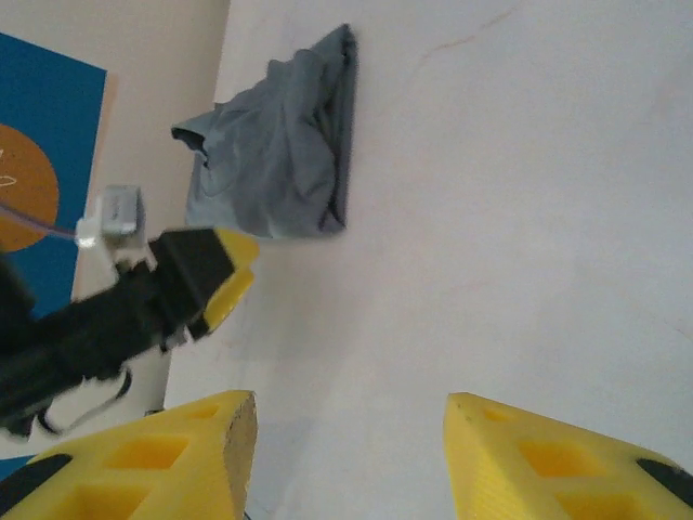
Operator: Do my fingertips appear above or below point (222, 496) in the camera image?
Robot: above
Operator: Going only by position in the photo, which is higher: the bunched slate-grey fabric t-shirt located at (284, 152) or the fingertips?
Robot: the bunched slate-grey fabric t-shirt located at (284, 152)
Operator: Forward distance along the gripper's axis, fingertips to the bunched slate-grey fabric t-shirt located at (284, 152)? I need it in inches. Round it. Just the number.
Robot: 11
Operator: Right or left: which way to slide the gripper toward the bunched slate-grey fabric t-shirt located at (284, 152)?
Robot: left
